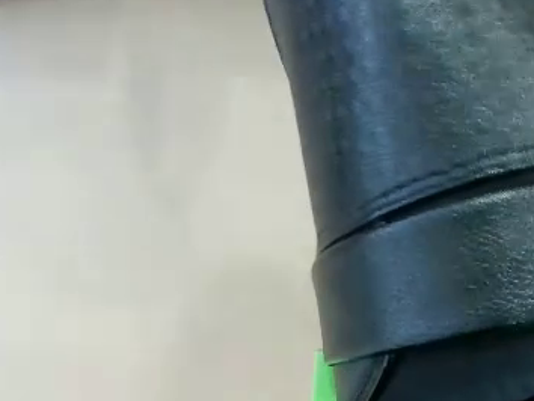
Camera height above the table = 354 millimeters
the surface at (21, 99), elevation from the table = 0 millimeters
